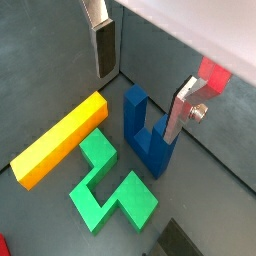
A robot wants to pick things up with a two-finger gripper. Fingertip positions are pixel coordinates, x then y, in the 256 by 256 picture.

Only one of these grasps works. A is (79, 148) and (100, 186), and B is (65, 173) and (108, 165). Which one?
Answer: A

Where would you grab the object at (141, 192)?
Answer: [[77, 223], [100, 196]]

